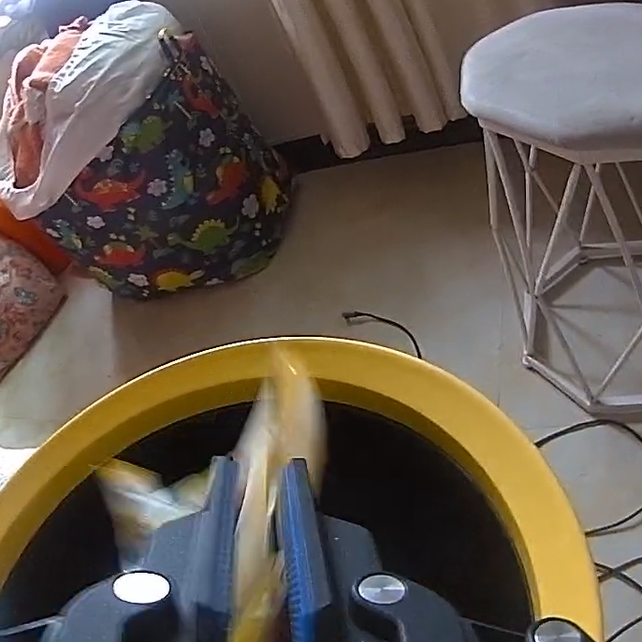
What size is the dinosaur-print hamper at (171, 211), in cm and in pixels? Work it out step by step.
True size ≈ 49.9 cm
Opposite edges: (116, 292), (242, 110)
Size in the image = sqrt((242 - 116)^2 + (292 - 110)^2) = 221 px
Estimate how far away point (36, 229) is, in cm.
157.6
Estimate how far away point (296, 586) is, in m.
0.083
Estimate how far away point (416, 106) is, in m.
1.077
